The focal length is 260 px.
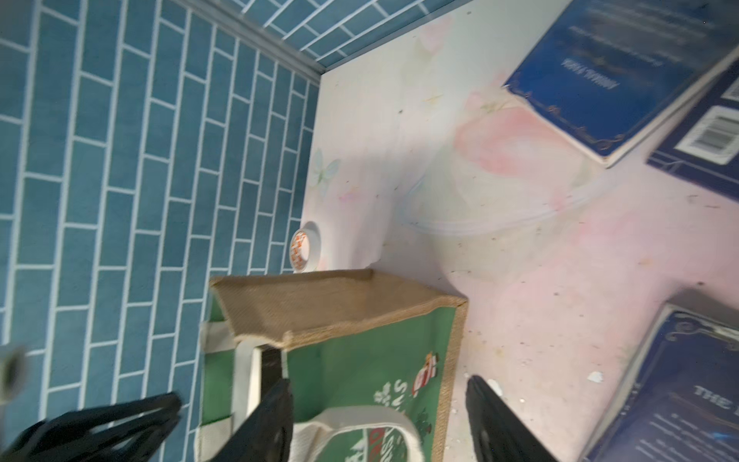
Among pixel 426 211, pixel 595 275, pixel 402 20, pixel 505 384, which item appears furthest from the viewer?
pixel 402 20

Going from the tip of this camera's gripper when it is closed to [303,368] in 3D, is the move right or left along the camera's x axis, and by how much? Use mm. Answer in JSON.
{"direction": "left", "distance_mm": 48}

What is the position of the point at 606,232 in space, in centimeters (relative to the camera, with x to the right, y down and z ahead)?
(21.9, -0.4, 24.1)

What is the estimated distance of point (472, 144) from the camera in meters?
0.340

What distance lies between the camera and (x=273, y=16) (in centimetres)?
49.4

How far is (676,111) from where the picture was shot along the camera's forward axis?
216 millimetres

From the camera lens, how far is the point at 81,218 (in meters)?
0.408

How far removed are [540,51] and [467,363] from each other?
343mm

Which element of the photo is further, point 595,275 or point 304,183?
point 304,183

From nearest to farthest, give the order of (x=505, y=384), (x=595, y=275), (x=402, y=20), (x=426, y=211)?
(x=595, y=275)
(x=505, y=384)
(x=426, y=211)
(x=402, y=20)

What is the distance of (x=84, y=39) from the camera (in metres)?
0.385

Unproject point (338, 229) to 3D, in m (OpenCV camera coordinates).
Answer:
(-0.064, -0.013, 0.519)

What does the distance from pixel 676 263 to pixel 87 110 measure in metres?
0.736

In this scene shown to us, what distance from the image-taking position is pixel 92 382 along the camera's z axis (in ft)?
1.451

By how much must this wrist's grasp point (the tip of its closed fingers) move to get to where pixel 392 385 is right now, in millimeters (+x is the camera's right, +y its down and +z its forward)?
(20, 83, 154)

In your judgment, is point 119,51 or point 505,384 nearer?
point 505,384

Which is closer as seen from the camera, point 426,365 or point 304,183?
point 426,365

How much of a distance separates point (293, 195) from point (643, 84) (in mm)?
606

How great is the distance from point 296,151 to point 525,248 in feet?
1.772

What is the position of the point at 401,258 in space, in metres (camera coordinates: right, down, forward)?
(0.048, 0.032, 0.404)

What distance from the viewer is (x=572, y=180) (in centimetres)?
26.3

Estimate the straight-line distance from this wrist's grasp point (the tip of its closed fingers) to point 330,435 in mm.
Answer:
124

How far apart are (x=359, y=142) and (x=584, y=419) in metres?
0.472

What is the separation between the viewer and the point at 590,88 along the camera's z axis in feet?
0.816

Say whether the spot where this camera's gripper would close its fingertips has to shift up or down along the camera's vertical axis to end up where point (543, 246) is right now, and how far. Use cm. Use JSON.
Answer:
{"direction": "up", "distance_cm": 4.0}

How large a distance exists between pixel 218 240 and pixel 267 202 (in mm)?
131

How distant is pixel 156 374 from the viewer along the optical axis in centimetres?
50.5
